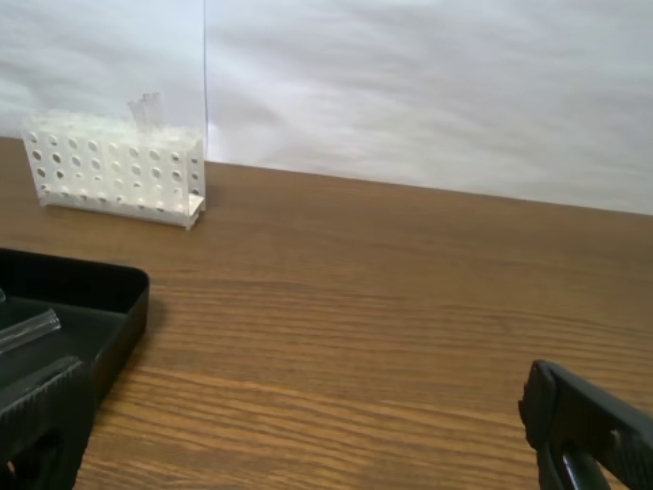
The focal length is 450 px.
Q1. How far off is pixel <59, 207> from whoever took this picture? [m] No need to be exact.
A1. Approximately 0.49 m.

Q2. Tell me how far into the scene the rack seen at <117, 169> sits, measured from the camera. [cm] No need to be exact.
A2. Approximately 46 cm.

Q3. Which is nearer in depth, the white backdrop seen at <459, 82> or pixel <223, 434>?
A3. Pixel <223, 434>.

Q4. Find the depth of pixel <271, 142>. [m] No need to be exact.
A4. Approximately 0.62 m.

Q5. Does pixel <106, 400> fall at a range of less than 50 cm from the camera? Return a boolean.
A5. True

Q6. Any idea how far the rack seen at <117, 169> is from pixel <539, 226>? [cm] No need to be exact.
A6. Approximately 51 cm.

